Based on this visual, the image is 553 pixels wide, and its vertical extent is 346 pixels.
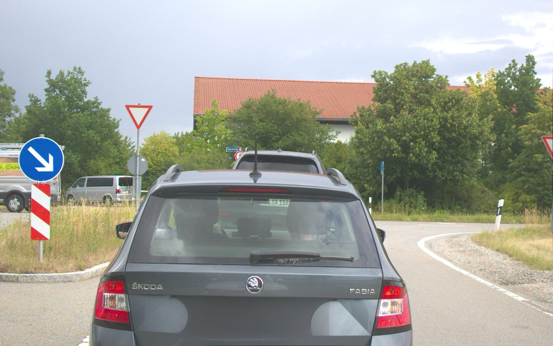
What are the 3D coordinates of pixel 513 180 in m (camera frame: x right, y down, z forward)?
(14.13, 0.64, 58.35)

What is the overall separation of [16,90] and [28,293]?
1659 inches

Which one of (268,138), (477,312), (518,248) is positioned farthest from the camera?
(268,138)

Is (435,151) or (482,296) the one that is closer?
(482,296)

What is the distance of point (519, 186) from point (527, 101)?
6683mm

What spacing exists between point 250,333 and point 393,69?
49.5 metres

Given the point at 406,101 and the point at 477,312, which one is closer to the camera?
the point at 477,312

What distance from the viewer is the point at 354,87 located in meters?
78.7

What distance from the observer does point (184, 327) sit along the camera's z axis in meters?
4.38

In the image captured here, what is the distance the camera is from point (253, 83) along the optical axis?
78.5 meters

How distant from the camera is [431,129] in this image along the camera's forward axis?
50.3 m

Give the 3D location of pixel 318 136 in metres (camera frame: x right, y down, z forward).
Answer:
(2.59, -1.93, 58.06)

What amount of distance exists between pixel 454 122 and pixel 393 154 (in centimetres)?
351

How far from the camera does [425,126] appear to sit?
165 ft

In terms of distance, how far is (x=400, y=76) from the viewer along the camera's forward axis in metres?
52.8

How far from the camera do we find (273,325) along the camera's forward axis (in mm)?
4446

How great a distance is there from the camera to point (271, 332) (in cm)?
449

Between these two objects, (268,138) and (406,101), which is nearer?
(406,101)

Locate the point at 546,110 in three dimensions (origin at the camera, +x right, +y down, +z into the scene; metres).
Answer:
(16.20, -3.48, 58.85)

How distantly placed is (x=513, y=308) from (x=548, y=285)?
3515 millimetres

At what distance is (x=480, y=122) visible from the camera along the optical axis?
51256 millimetres

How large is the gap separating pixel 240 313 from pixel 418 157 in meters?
46.3

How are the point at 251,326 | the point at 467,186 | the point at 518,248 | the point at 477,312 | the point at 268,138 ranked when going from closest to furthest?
the point at 251,326 → the point at 477,312 → the point at 518,248 → the point at 467,186 → the point at 268,138
